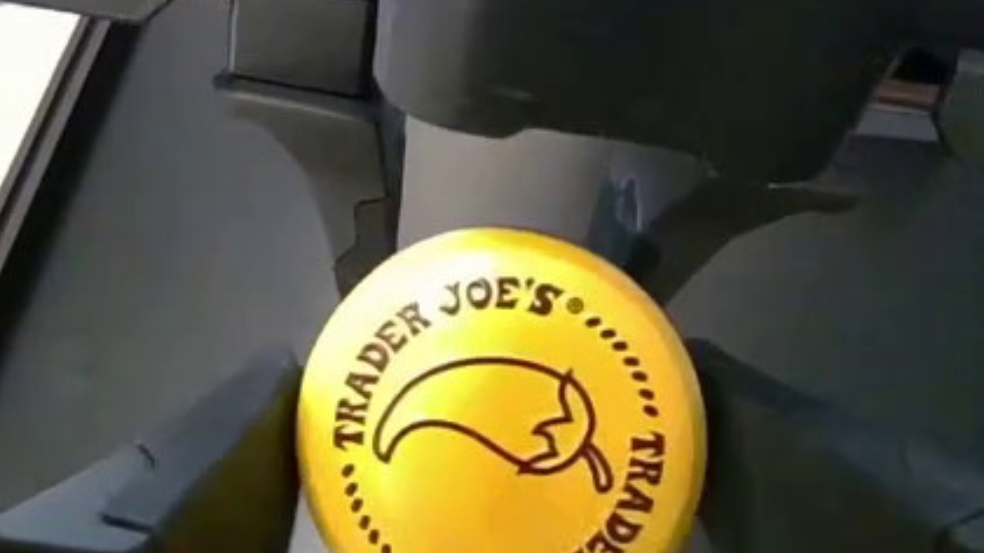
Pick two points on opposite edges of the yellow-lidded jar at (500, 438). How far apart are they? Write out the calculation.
Real span ≈ 4.7 cm
Edge pixels: (298, 438), (704, 438)
Span in pixels = 704 − 298 = 406 px
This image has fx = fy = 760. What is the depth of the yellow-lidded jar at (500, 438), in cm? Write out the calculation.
Distance = focal length × real span ÷ span in pixels = 760 × 4.7 ÷ 406 = 8.8 cm
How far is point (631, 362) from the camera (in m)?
0.085
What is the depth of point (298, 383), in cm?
9.4
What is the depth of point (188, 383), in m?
0.344
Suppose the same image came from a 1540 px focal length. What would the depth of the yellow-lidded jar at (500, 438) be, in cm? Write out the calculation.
Distance = focal length × real span ÷ span in pixels = 1540 × 4.7 ÷ 406 = 17.8 cm
